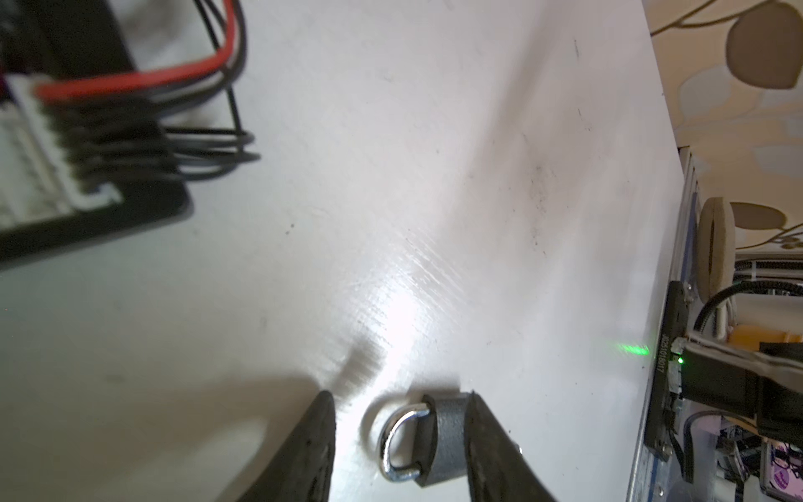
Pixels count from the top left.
Is the fingertip distance to the black plate at (669, 313) shorter than 20cm? Reply YES or NO.
NO

The distance from the gripper fingertips to the black padlock at (438, 438) is what?
Around 3.2cm to the black padlock at (438, 438).

